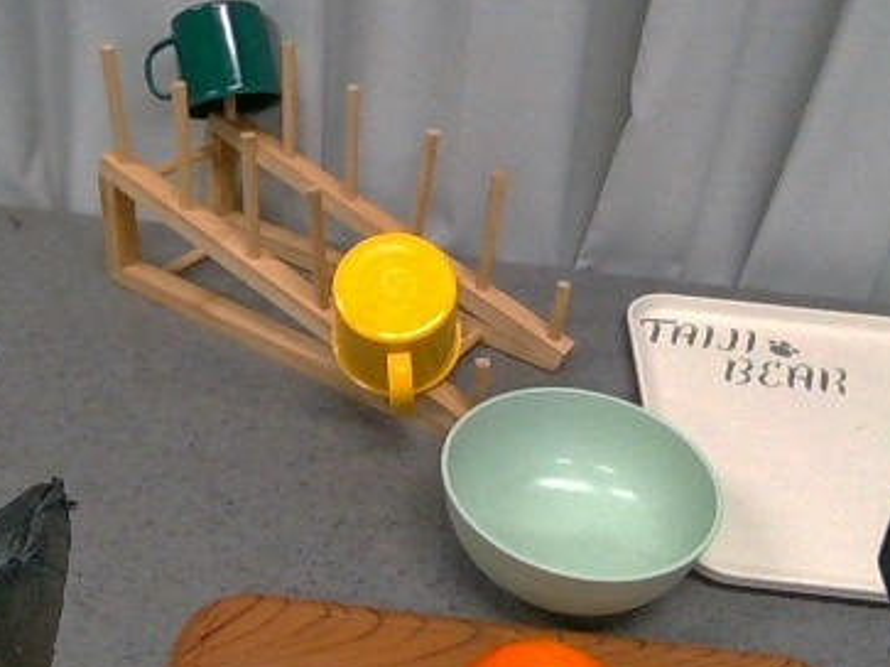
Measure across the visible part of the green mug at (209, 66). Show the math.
True size ≈ 7.3 cm
Opposite edges: (204, 4), (214, 109)
Apparent size = √((214 − 204)² + (109 − 4)²) = 105 px
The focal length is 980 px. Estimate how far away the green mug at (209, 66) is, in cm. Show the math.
Depth = focal length × true size / apparent size = 980 × 7.3 / 105 = 68.1 cm
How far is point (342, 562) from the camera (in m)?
0.500
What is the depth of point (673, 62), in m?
0.664
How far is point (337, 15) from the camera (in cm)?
70.6
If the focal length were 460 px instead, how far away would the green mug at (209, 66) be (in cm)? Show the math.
Depth = focal length × true size / apparent size = 460 × 7.3 / 105 = 32.0 cm
